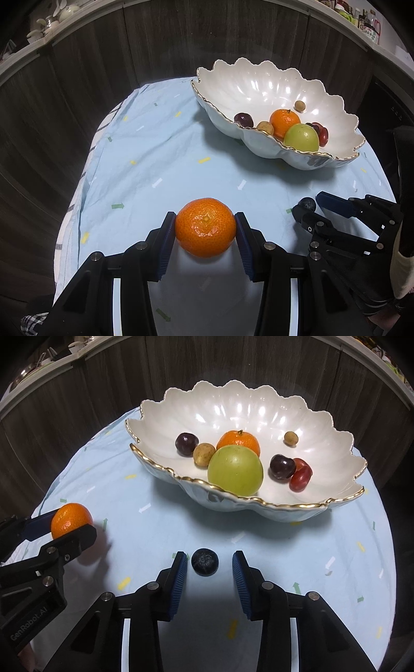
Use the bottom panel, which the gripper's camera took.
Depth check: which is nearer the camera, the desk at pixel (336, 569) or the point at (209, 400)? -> Should be the desk at pixel (336, 569).
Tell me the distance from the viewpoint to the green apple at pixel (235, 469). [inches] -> About 4.6 in.
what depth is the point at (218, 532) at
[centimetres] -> I'd estimate 13.9 cm.
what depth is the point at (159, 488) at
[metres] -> 0.166 m, roughly.
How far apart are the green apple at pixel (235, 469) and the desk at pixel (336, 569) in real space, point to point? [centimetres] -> The distance is about 13.6 cm.
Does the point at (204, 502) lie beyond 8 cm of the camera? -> yes
